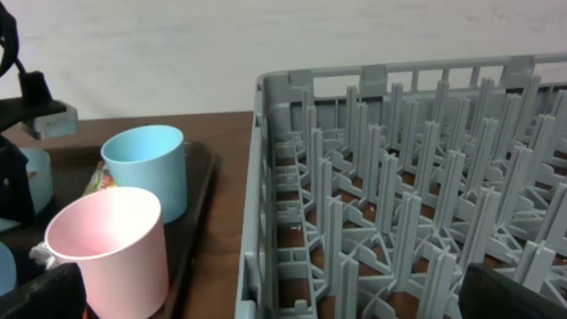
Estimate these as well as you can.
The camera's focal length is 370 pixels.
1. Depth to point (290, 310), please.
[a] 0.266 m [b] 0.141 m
a
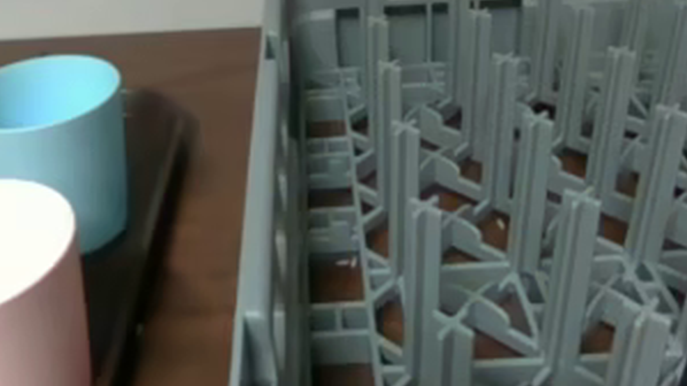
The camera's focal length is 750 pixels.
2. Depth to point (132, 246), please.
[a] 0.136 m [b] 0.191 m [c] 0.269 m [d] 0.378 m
d
